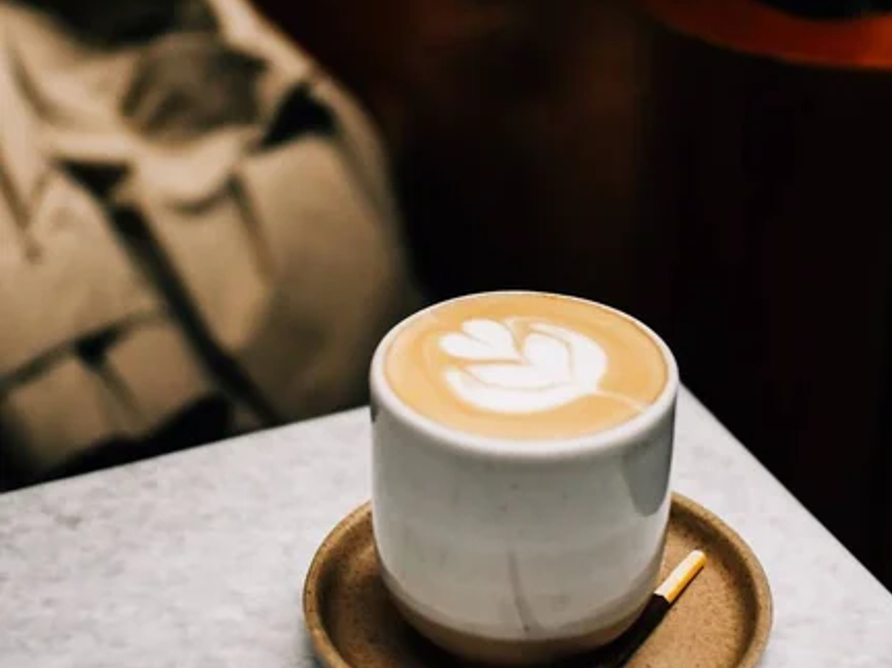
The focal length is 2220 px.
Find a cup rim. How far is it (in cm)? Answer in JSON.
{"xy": [522, 443], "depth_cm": 59.6}
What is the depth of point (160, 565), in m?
0.69
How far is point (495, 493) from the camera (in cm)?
59.9
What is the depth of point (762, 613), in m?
0.66
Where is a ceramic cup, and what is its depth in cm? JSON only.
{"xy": [520, 524], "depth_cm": 60.2}
